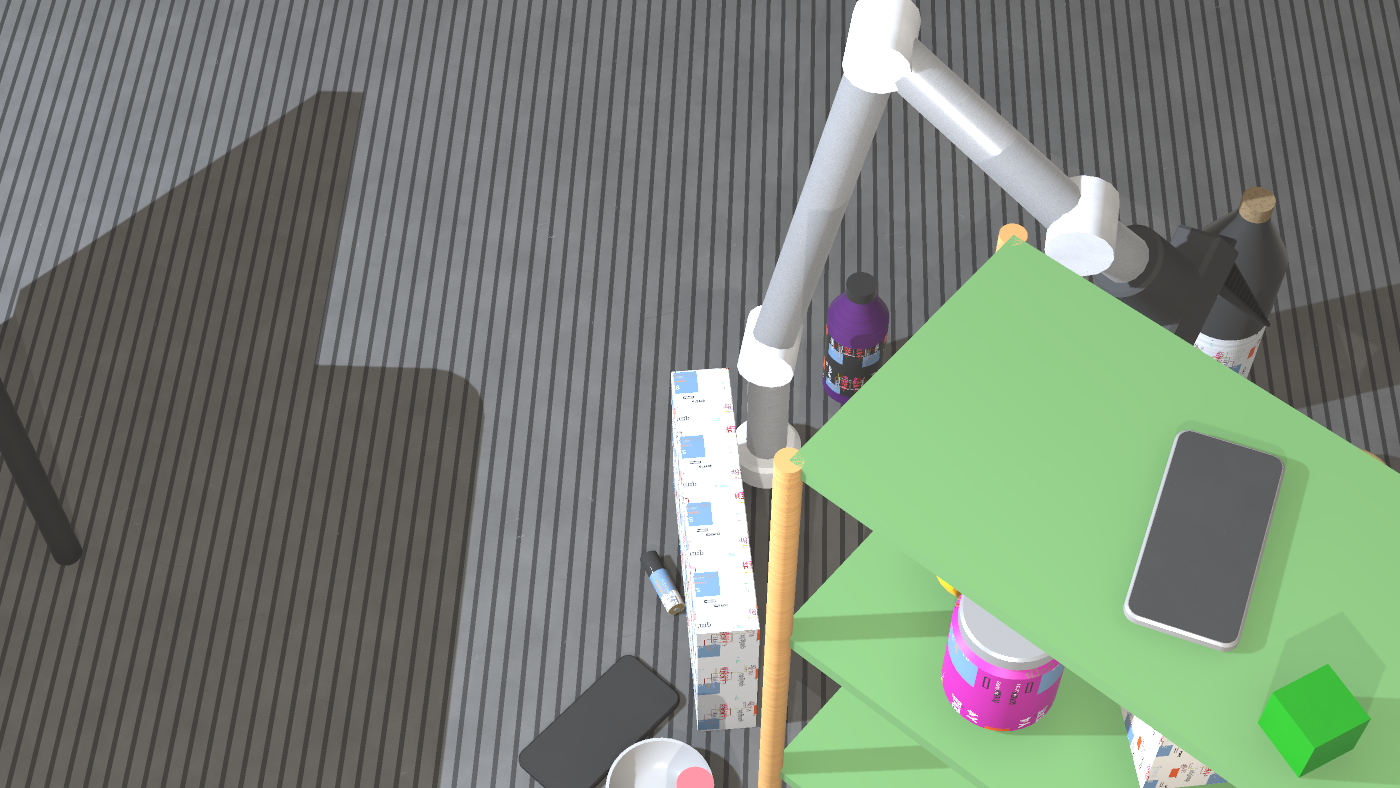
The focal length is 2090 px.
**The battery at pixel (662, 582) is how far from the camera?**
approx. 2.00 m

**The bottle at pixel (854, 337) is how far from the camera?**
approx. 2.05 m

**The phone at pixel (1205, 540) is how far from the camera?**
approx. 1.25 m

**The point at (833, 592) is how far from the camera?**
approx. 1.50 m

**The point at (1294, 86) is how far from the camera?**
approx. 2.39 m

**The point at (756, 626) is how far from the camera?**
approx. 1.78 m

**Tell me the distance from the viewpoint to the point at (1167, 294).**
approx. 1.66 m

